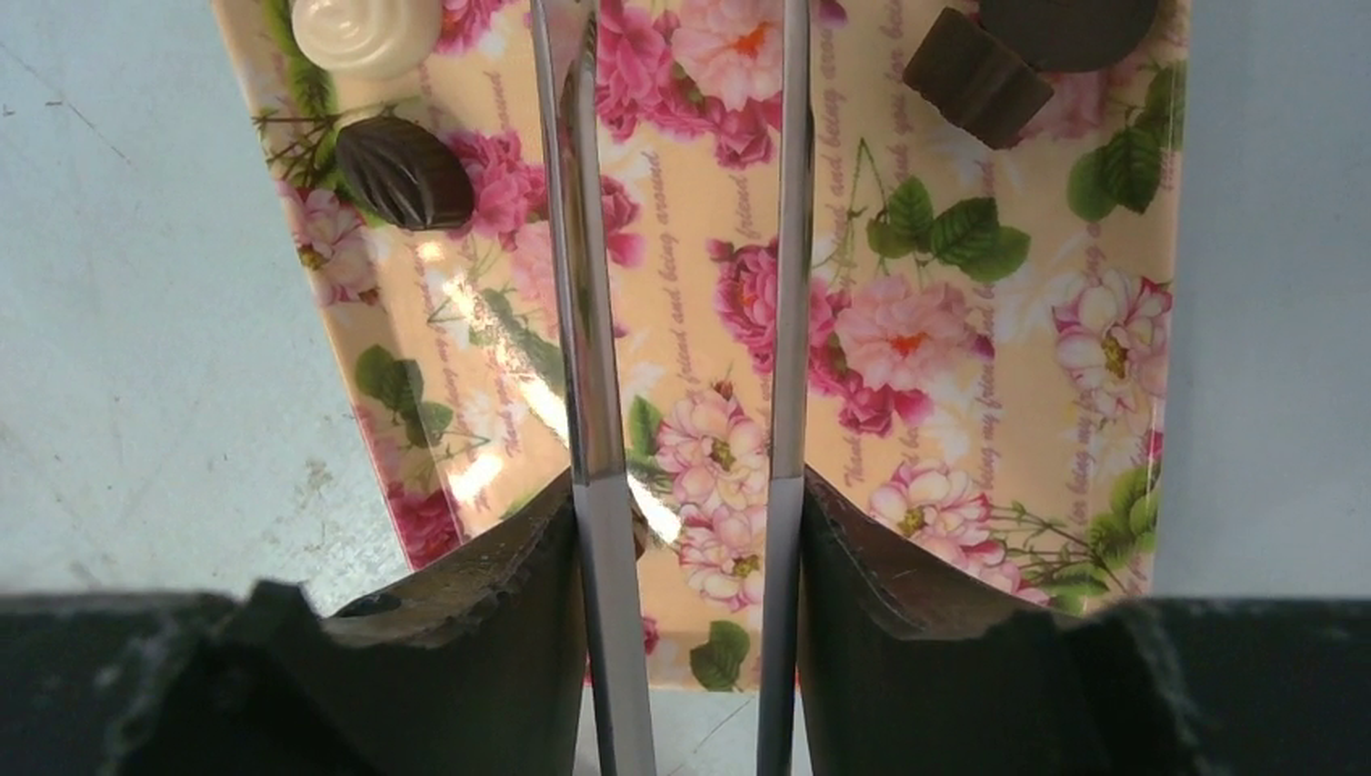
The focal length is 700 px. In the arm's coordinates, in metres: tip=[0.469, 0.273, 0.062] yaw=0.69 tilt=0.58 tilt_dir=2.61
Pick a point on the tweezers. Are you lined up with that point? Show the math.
Tweezers: at (631, 712)
Spot straight below the gripper: (728, 398)
Gap right in the image ~ 0.001 m
Gap up in the image ~ -0.020 m
Image right, in the arm's axes = (cos(yaw), sin(yaw)) = (cos(0.69), sin(0.69)) = (0.771, 0.637)
Image up, in the arm's axes = (-sin(yaw), cos(yaw)) = (-0.637, 0.771)
Move = gap right * image right + gap up * image up = 0.001 * (0.771, 0.637) + (-0.020) * (-0.637, 0.771) = (0.014, -0.015) m
Goal = tip + move = (0.469, 0.273) + (0.014, -0.015) = (0.483, 0.258) m
Length of the move = sqrt(0.014**2 + (-0.015)**2) = 0.021 m
Lined up (within 0.02 m)? 0.021 >= 0.02, so no
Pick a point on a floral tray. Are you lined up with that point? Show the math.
Floral tray: at (996, 254)
Spot straight below the gripper: (728, 398)
Gap right in the image ~ 0.064 m
Gap up in the image ~ 0.040 m
Image right, in the arm's axes = (cos(yaw), sin(yaw)) = (cos(0.69), sin(0.69)) = (0.771, 0.637)
Image up, in the arm's axes = (-sin(yaw), cos(yaw)) = (-0.637, 0.771)
Move = gap right * image right + gap up * image up = 0.064 * (0.771, 0.637) + 0.040 * (-0.637, 0.771) = (0.024, 0.072) m
Goal = tip + move = (0.469, 0.273) + (0.024, 0.072) = (0.493, 0.345) m
Length of the move = sqrt(0.024**2 + 0.072**2) = 0.076 m
Lined up (within 0.02 m)? 0.076 >= 0.02, so no
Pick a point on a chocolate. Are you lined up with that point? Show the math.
Chocolate: at (406, 178)
Spot straight below the gripper: (728, 398)
Gap right in the image ~ -0.080 m
Gap up in the image ~ 0.059 m
Image right, in the arm's axes = (cos(yaw), sin(yaw)) = (cos(0.69), sin(0.69)) = (0.771, 0.637)
Image up, in the arm's axes = (-sin(yaw), cos(yaw)) = (-0.637, 0.771)
Move = gap right * image right + gap up * image up = -0.080 * (0.771, 0.637) + 0.059 * (-0.637, 0.771) = (-0.099, -0.005) m
Goal = tip + move = (0.469, 0.273) + (-0.099, -0.005) = (0.370, 0.268) m
Length of the move = sqrt((-0.099)**2 + (-0.005)**2) = 0.099 m
Lined up (within 0.02 m)? 0.099 >= 0.02, so no
